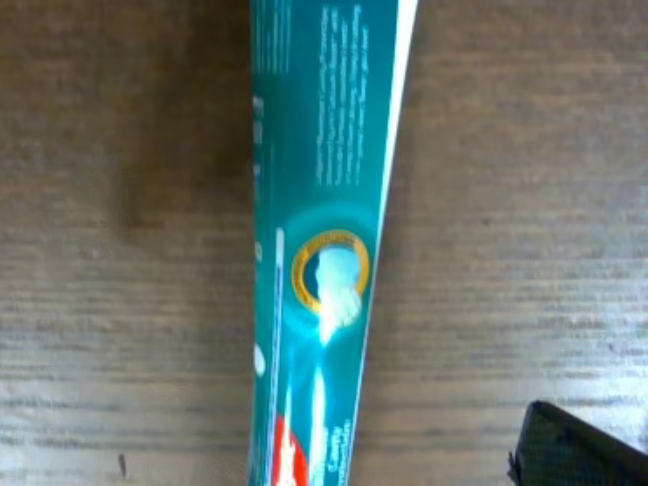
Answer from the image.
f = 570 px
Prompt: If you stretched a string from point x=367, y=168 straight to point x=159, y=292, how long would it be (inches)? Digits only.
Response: 2.2

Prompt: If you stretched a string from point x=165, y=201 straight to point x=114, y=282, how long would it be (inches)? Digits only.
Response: 0.9

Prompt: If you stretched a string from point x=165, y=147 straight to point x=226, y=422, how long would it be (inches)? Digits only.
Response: 2.6

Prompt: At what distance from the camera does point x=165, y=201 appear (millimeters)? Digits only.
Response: 116

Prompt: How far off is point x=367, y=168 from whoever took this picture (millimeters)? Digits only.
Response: 100

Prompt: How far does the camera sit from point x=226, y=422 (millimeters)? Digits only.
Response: 135

